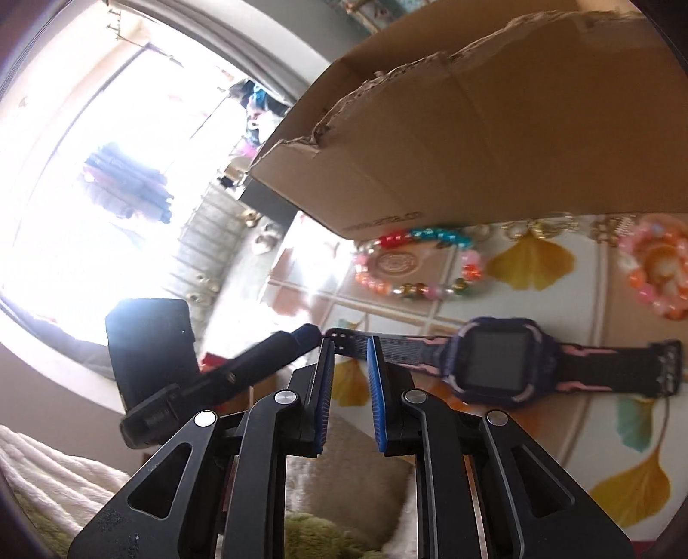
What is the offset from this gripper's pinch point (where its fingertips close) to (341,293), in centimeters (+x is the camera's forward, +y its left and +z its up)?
(9.5, 1.0, 2.7)

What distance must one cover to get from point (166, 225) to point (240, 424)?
2460 mm

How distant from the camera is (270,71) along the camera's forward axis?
118.3cm

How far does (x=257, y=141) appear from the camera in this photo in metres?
1.402

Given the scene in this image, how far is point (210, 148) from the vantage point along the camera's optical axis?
1.928 metres

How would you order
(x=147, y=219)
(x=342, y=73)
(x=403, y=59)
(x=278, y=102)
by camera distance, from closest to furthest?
(x=403, y=59), (x=342, y=73), (x=278, y=102), (x=147, y=219)

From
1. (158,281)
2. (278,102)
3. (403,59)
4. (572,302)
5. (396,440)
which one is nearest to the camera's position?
(396,440)

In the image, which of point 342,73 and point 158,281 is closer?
point 342,73

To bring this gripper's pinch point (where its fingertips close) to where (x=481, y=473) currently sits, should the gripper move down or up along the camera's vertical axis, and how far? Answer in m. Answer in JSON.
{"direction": "down", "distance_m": 0.021}

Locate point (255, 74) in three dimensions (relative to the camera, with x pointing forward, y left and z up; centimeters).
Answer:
(117.1, 59.8, 127.9)

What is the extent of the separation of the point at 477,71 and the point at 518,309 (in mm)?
138

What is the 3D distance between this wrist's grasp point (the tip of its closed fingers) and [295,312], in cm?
13.0

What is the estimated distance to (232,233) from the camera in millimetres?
2285

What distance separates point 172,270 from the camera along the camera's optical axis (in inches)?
79.00

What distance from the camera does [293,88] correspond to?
130.4 cm

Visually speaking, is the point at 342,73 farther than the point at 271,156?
Yes

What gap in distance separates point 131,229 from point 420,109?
251.7 cm

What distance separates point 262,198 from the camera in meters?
1.322

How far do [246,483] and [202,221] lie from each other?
2504 millimetres

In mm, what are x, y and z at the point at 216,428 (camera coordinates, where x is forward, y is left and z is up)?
(65, 42, -45)

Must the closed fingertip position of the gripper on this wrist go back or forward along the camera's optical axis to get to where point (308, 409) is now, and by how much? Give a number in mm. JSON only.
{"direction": "back", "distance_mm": 49}

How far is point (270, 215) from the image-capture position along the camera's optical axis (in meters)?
1.414

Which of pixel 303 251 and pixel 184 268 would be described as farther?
pixel 184 268

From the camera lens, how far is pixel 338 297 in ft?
0.729

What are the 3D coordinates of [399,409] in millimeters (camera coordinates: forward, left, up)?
(79, -15, -42)

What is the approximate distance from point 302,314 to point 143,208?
2.198 metres

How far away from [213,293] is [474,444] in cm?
258.7
